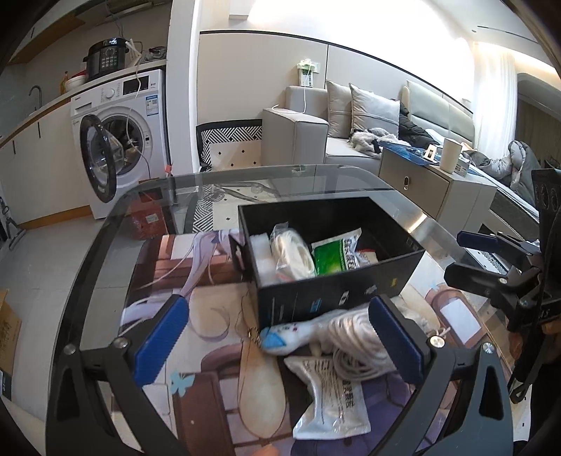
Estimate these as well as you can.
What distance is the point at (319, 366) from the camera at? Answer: It's roughly 15.4 centimetres from the lens.
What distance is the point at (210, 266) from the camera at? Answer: It's roughly 25.8 centimetres from the lens.
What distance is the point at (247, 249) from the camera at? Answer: It's roughly 19.0 centimetres from the lens.
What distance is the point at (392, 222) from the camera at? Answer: It's roughly 23.3 centimetres from the lens.
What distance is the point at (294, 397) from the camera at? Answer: It's roughly 14.0 centimetres from the lens.
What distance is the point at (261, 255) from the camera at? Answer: It's roughly 22.1 centimetres from the lens.
